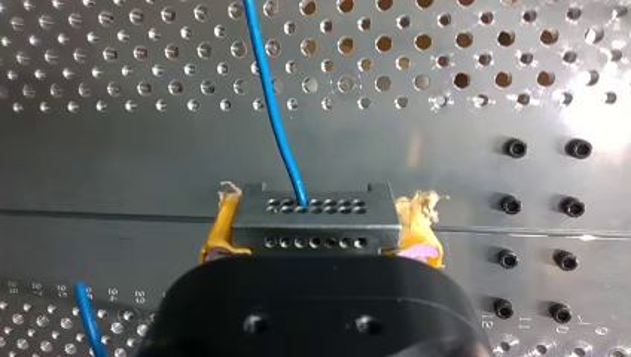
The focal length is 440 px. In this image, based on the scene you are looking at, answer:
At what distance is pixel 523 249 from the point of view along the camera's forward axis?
0.804 ft

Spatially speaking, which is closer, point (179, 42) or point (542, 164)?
point (542, 164)

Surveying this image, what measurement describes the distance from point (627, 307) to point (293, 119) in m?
0.209

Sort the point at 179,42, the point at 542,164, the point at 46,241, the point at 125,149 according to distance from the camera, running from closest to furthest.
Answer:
the point at 542,164 → the point at 179,42 → the point at 125,149 → the point at 46,241

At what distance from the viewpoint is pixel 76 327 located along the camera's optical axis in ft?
1.035

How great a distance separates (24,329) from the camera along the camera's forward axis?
0.325 meters

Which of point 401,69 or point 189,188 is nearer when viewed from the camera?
point 401,69

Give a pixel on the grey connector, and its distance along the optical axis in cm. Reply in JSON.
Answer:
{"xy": [313, 226], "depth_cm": 11.0}

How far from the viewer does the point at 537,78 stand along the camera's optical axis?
0.225m

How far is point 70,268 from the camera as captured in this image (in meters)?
0.305

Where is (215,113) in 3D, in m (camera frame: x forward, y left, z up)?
(0.261, 0.058, 0.041)

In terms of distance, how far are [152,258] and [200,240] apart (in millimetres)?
37

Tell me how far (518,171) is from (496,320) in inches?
3.43

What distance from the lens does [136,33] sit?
259mm

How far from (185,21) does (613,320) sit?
0.951 feet

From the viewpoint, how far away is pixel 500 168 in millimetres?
238

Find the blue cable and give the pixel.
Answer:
(271, 104)

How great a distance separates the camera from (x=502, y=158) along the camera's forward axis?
23.7 centimetres

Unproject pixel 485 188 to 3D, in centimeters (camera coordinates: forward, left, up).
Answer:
(24.2, -9.3, -0.2)
